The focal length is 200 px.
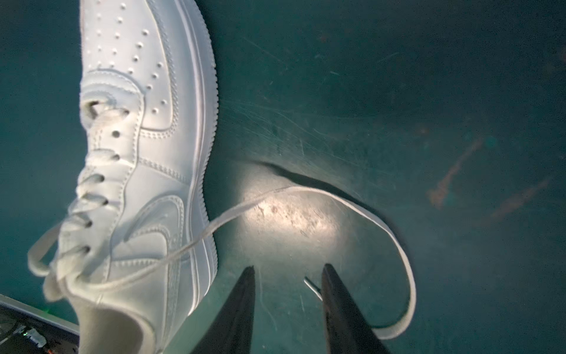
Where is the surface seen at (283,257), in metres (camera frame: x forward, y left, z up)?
(0.203, 0.001, -0.091)

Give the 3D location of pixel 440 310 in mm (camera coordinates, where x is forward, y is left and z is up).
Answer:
(183, -143, -129)

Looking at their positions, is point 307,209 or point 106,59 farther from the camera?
point 307,209

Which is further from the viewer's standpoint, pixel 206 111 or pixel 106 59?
pixel 206 111

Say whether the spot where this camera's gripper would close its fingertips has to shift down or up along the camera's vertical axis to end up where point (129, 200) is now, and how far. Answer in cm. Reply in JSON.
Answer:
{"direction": "up", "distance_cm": 2.8}

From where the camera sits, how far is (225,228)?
0.683 ft

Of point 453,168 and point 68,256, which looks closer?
point 68,256

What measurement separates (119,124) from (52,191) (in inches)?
9.76

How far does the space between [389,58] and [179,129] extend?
0.494 feet

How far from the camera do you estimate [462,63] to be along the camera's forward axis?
12.9cm

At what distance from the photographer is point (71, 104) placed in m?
0.20

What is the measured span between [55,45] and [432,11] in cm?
31.9

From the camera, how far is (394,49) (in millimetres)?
135

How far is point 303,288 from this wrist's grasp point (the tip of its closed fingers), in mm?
138

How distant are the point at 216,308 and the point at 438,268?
0.24 m

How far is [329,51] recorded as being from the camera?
0.14m

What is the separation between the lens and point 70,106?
0.21m

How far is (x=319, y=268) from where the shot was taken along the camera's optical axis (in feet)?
0.65

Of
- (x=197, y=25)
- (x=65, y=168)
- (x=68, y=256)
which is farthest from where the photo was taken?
(x=65, y=168)

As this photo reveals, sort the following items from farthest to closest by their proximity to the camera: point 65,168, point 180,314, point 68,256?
point 65,168 → point 180,314 → point 68,256

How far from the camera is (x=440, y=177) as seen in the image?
15.1 centimetres

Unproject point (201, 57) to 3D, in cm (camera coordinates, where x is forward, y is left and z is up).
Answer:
(14.1, 5.9, 6.9)

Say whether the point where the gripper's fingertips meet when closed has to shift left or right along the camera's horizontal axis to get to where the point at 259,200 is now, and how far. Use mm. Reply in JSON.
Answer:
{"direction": "left", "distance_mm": 22}

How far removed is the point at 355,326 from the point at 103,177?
144 mm

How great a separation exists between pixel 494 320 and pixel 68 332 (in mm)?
576

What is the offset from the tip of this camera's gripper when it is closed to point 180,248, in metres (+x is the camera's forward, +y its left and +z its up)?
(0.060, 0.080, -0.013)

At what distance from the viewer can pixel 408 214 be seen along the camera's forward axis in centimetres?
16.4
